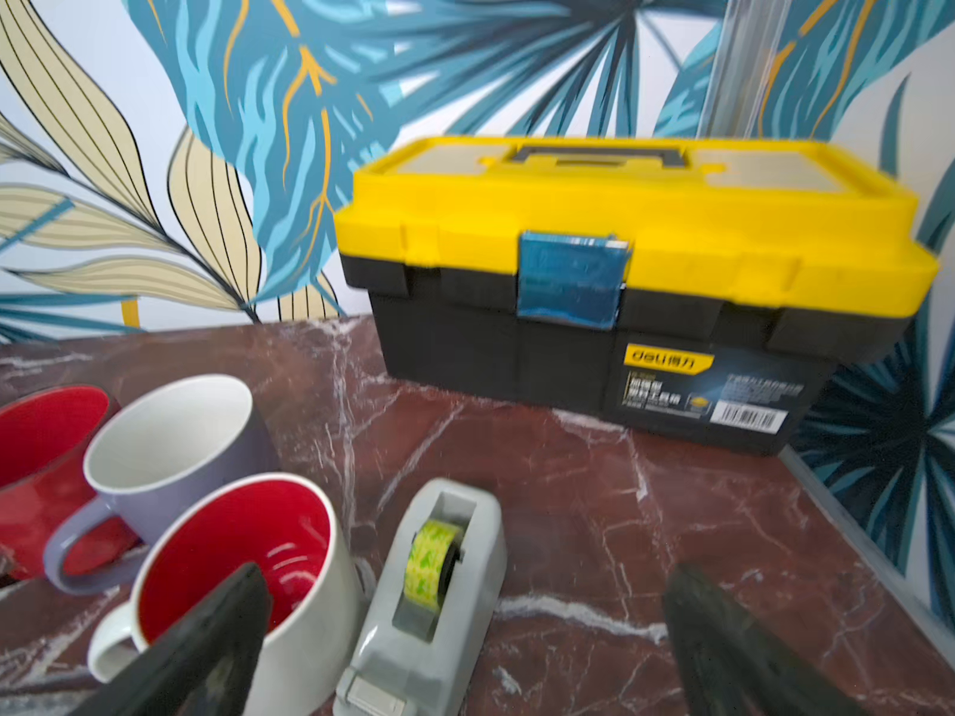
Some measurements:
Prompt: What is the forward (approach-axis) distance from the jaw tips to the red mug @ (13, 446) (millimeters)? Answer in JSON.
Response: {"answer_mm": 147}

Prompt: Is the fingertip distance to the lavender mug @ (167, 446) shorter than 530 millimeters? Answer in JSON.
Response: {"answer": true}

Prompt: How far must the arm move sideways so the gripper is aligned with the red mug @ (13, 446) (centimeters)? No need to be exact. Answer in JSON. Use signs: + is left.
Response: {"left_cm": 30}

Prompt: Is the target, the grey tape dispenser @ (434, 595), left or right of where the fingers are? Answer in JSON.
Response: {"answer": "left"}

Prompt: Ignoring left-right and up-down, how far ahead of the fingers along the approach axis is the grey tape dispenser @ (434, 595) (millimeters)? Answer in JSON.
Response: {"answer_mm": 62}

